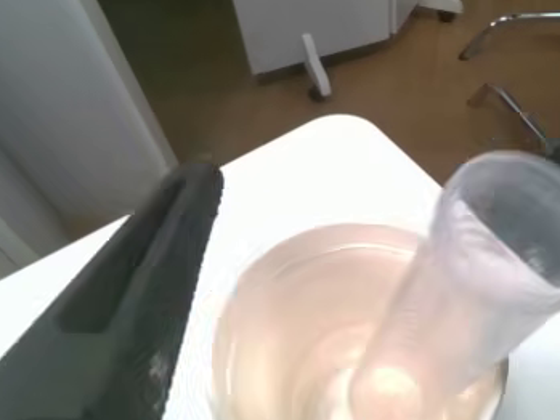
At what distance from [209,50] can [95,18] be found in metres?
0.771

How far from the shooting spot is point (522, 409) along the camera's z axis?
0.626 feet

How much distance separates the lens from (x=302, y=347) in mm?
144

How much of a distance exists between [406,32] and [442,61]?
0.524 ft

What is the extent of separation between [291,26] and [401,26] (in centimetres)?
36.6

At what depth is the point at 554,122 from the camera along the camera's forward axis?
116.3 centimetres

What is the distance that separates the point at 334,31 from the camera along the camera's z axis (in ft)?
4.388

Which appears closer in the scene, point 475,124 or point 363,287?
point 363,287

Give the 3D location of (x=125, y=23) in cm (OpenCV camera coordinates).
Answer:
(-46.1, -57.1, 166.6)

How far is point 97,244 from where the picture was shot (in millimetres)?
279

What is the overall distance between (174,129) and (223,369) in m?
1.269

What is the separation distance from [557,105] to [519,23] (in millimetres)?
337

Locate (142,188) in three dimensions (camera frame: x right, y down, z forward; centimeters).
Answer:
(-26.4, -4.3, 107.5)

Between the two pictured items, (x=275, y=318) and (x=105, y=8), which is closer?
(x=275, y=318)

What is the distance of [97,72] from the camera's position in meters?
0.837

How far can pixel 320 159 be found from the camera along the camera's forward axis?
11.33 inches

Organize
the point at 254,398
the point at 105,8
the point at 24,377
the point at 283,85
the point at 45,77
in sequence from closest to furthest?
the point at 24,377 < the point at 254,398 < the point at 45,77 < the point at 283,85 < the point at 105,8

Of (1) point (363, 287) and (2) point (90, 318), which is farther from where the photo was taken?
(1) point (363, 287)

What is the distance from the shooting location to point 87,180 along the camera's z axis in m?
1.079

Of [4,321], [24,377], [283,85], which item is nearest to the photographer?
[24,377]

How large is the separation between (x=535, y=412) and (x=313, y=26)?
1.250m

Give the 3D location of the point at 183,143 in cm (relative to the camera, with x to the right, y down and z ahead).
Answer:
(-22.7, -16.3, 131.9)

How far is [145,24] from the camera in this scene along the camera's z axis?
1.646m
